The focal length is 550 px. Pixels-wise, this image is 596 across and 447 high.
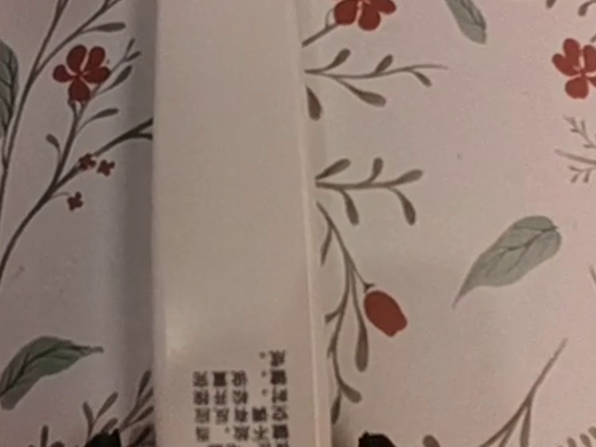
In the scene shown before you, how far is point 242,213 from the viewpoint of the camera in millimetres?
89

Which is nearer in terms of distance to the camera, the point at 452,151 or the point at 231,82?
the point at 231,82

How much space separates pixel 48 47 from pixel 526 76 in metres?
0.124

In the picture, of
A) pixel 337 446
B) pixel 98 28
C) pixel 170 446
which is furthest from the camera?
pixel 98 28

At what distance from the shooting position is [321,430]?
82 millimetres

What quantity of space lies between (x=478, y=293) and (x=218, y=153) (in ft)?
0.214

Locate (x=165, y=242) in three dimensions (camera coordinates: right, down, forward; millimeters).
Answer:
(-22, 3, 88)

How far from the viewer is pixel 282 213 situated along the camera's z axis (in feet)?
0.291

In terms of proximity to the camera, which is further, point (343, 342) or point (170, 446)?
point (343, 342)

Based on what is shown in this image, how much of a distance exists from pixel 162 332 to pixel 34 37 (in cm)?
9.1

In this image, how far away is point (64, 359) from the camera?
10.8 centimetres

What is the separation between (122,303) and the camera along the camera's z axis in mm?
111

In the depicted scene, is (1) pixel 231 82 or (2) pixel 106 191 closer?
(1) pixel 231 82

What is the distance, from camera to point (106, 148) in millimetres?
120

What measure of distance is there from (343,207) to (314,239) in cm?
3.2

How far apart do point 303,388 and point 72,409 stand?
0.180 feet

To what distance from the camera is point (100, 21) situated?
127 mm

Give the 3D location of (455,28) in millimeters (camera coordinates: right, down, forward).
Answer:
(42, -50, 132)

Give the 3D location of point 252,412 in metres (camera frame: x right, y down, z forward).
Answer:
(-0.007, 0.030, 0.082)

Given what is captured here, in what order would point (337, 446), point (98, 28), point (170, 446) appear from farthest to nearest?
point (98, 28), point (337, 446), point (170, 446)

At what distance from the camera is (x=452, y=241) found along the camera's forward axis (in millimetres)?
119

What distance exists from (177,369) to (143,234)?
41 mm

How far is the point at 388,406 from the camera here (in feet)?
0.360
